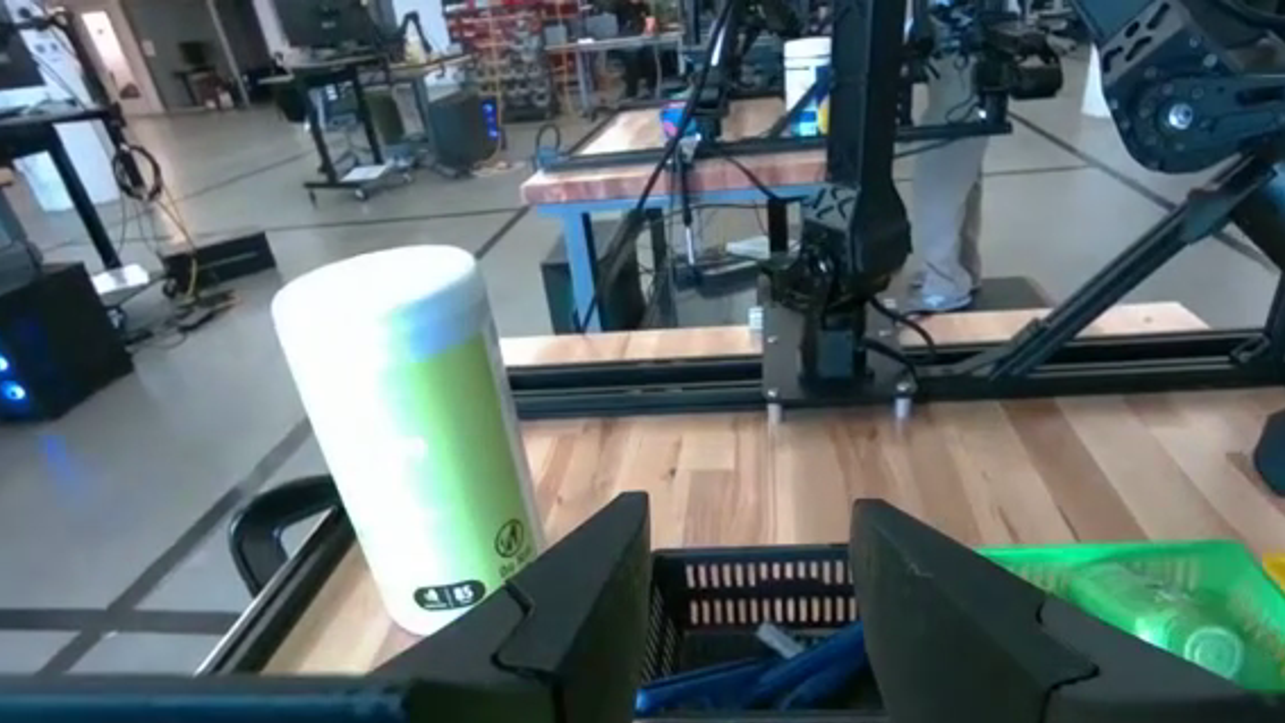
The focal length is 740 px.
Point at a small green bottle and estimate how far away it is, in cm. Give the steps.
Position in the image: (1132, 601)
Opposite edges: (1077, 575), (1242, 654)
Size in pixels = sqrt((1242 - 1077)^2 + (654 - 575)^2) = 183 px
Actual size ≈ 8.4 cm
Distance from the camera = focal length * actual size / size in pixels = 740 * 8.4 / 183 = 34.0 cm
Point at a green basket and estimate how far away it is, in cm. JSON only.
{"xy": [1213, 570], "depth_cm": 37.6}
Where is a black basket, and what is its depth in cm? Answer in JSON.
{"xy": [735, 588], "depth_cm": 42.2}
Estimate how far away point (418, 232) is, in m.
4.20
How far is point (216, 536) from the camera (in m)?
2.08
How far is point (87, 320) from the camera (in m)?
3.02
